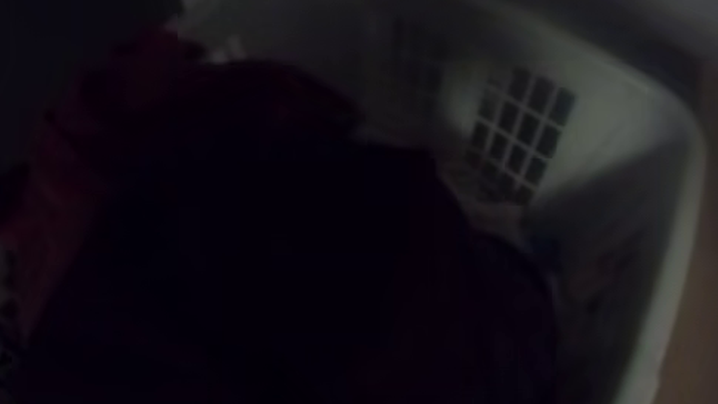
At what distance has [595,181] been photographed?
16.29 inches

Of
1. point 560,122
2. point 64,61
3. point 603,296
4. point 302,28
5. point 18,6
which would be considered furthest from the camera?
point 64,61

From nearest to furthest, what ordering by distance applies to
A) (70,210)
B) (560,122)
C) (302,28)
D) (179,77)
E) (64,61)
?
1. (70,210)
2. (179,77)
3. (560,122)
4. (302,28)
5. (64,61)

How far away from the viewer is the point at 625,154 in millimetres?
376

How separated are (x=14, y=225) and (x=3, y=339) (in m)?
0.117

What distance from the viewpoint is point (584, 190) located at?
426 mm

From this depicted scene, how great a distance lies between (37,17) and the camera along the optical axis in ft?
2.606

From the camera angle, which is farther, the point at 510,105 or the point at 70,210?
the point at 510,105

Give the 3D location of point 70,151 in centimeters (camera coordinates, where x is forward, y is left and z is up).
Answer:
(22.7, 14.3, 3.0)

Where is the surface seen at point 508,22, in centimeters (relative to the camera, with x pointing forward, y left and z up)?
(38.6, -12.3, 14.7)

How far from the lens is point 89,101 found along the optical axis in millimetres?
243

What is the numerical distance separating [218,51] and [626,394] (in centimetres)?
39.3

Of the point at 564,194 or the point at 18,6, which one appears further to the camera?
the point at 18,6

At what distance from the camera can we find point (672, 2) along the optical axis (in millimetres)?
484

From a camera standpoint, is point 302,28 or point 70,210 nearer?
point 70,210

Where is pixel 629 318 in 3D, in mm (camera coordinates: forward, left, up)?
(265, -162, -61)

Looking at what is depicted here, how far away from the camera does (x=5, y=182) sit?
0.261 meters

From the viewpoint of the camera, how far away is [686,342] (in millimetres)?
255

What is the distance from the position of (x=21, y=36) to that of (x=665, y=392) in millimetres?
1059

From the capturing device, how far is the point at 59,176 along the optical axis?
0.221 metres

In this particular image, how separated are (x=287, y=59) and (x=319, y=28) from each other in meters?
0.045

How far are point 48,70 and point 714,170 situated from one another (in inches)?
42.38

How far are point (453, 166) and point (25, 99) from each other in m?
0.850
